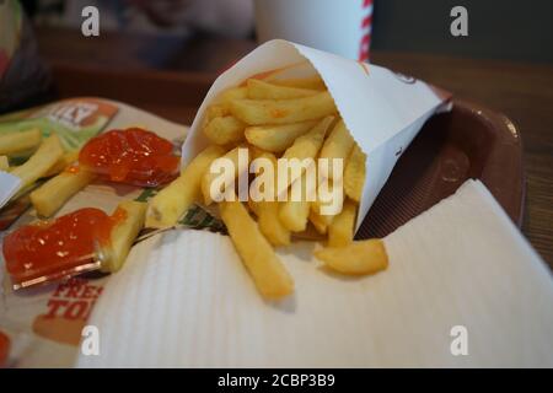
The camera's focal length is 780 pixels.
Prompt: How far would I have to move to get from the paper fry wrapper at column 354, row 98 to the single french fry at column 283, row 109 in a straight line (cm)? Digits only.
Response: 3.8

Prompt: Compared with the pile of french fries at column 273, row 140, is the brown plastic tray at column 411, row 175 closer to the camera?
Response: No.

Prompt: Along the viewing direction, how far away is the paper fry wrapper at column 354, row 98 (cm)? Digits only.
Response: 40.5

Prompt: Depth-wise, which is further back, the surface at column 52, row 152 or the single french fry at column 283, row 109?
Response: surface at column 52, row 152

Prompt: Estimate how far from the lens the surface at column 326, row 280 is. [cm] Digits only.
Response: 37.2

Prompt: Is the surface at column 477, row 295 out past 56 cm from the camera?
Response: No.

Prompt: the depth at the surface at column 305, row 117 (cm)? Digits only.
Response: 40.3

